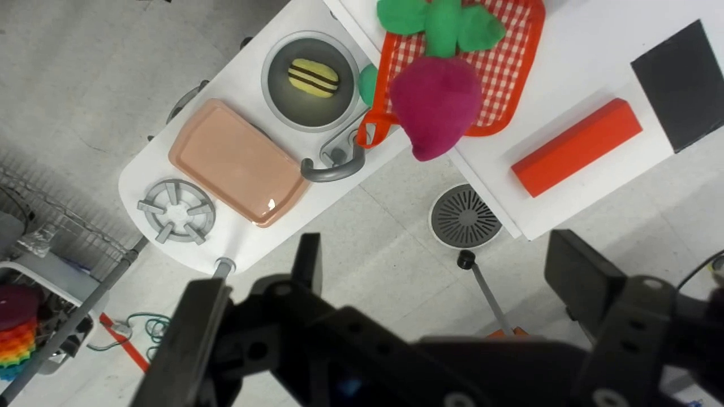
### How distant is the pink plush at x=436, y=91 from the red block at x=609, y=126?
0.141 metres

### What's the distance from my viewpoint to the red block at x=609, y=126?
0.305 metres

### Looking at the pink plush at x=436, y=91, how wide is it?
0.058 metres

### Is the red block at x=609, y=126's width bigger than 0.02 metres?
yes

### Give me the range from the camera to the pink plush at x=436, y=91.
0.264 metres

